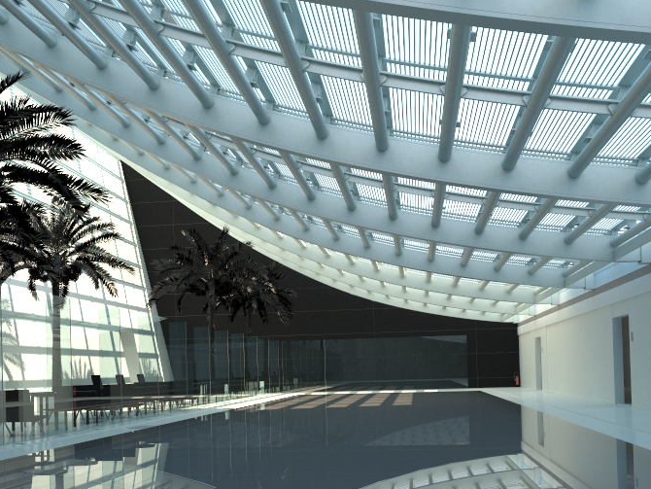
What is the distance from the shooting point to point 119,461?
10790 millimetres

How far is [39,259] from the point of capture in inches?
858

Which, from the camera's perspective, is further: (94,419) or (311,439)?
(94,419)

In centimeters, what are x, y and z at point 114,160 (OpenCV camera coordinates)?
(-1121, -437, 4534)

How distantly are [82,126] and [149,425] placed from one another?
12.1 metres

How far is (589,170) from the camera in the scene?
13.0m

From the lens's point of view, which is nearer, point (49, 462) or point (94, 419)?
point (49, 462)

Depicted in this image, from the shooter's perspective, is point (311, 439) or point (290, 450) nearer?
point (290, 450)

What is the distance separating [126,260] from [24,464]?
106 feet

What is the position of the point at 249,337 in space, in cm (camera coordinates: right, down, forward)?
(-313, 382, 3446)

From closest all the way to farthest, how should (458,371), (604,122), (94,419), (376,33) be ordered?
(376,33), (604,122), (94,419), (458,371)

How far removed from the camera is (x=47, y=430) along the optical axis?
1505 centimetres

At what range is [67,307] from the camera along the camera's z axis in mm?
16424

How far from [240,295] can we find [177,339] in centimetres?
1048

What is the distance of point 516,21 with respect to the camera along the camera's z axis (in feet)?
23.5

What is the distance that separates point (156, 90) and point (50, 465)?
20.8 feet

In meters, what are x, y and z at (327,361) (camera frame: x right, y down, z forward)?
(0.13, 5.89, 42.50)

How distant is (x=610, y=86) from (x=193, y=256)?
958 inches

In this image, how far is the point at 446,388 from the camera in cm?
4169

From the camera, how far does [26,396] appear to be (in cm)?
1436

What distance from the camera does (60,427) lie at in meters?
15.6

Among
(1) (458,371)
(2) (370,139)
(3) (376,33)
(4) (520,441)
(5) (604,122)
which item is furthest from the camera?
(1) (458,371)

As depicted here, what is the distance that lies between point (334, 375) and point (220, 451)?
1212 inches
